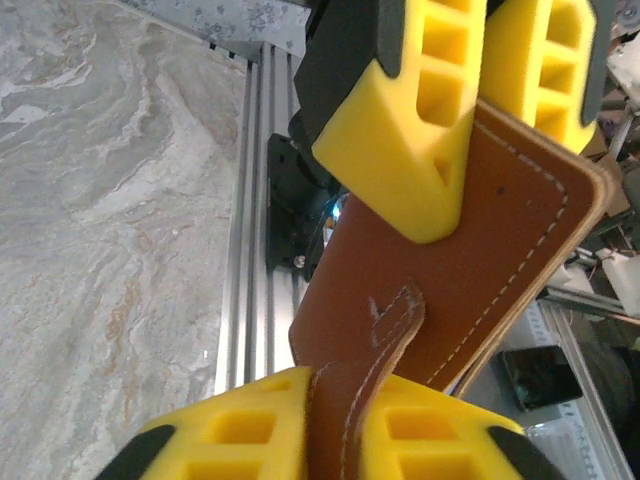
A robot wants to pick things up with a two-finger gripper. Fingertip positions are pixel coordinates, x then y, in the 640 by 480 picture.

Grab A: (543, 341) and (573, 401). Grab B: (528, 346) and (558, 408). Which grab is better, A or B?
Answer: B

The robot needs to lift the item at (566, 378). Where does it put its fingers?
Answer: [[524, 346], [551, 410]]

